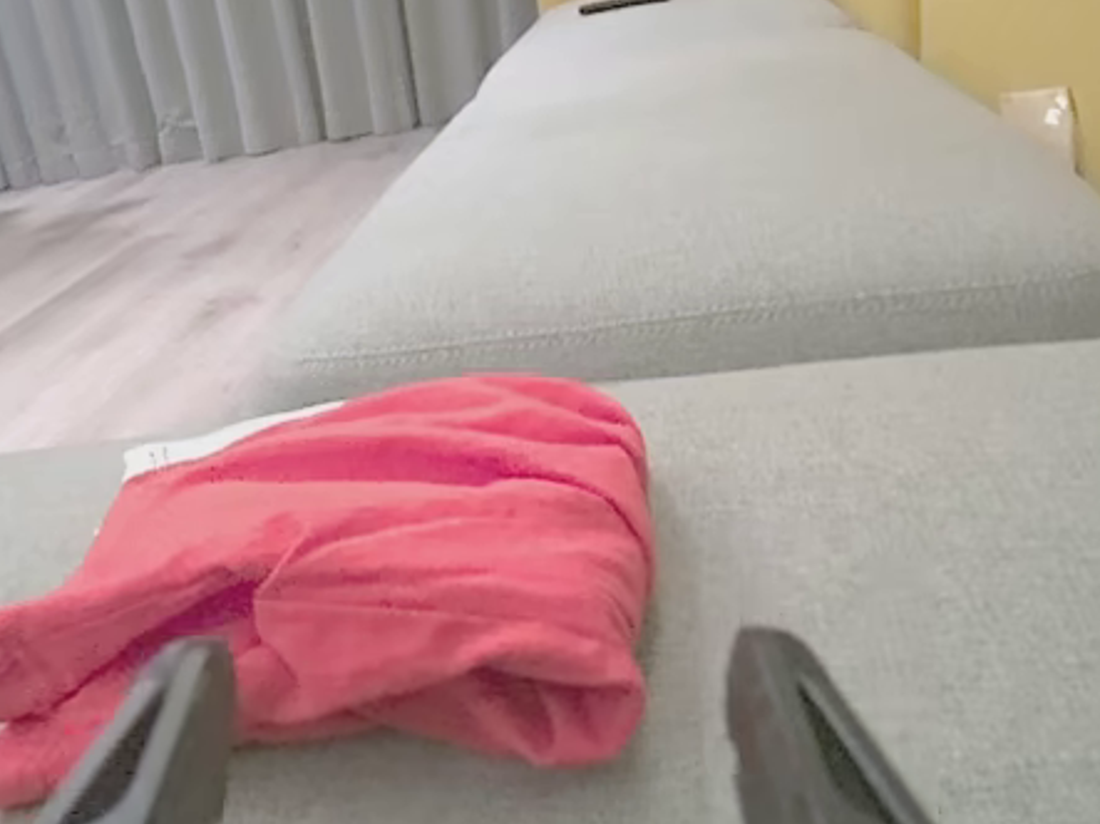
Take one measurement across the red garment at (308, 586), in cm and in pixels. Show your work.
Physical size: about 14.8 cm
Edges: (1, 609), (652, 561)
Apparent size = sqrt((652 - 1)^2 + (609 - 561)^2) = 653 px
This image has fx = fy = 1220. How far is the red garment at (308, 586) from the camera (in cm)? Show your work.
Distance from the camera = focal length * physical size / apparent size = 1220 * 14.8 / 653 = 27.7 cm
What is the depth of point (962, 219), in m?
0.712
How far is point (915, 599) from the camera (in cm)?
30.5
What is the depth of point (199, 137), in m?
3.998
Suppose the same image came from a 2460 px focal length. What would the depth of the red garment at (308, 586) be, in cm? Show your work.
Distance from the camera = focal length * physical size / apparent size = 2460 * 14.8 / 653 = 55.8 cm
